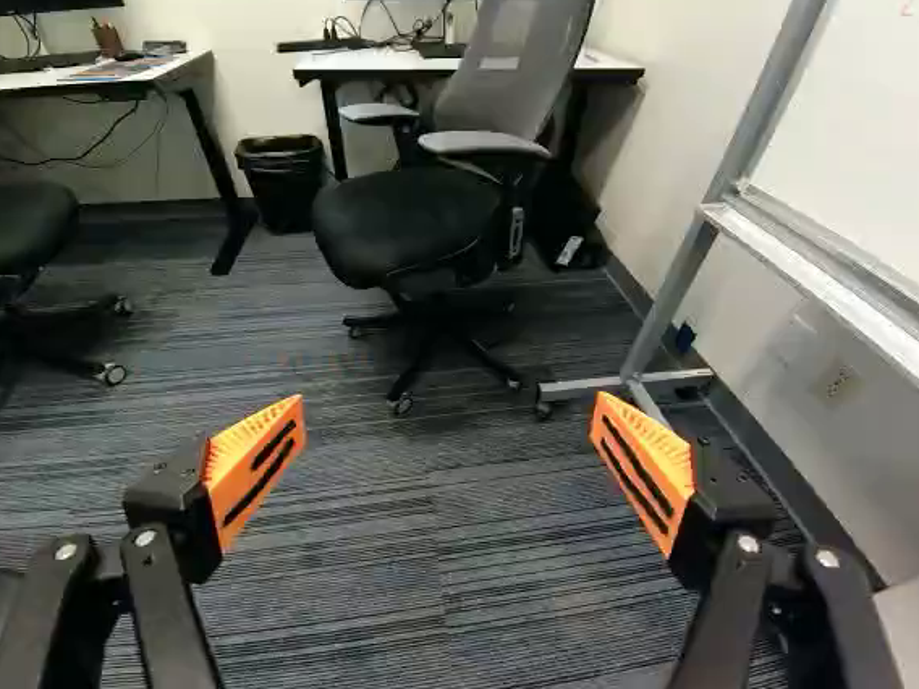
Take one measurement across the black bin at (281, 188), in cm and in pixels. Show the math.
True span ≈ 44.7 cm
Edge pixels: (278, 136), (284, 231)
Apparent span = √((284 − 278)² + (231 − 136)²) = 95 px
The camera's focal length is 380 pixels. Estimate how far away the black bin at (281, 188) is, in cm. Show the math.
Depth = focal length × true span ÷ apparent span = 380 × 44.7 ÷ 95 = 178.8 cm
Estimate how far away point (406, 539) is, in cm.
89.0
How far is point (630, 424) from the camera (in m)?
0.149
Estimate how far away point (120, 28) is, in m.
1.499
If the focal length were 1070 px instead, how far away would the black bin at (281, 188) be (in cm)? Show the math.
Depth = focal length × true span ÷ apparent span = 1070 × 44.7 ÷ 95 = 503.5 cm
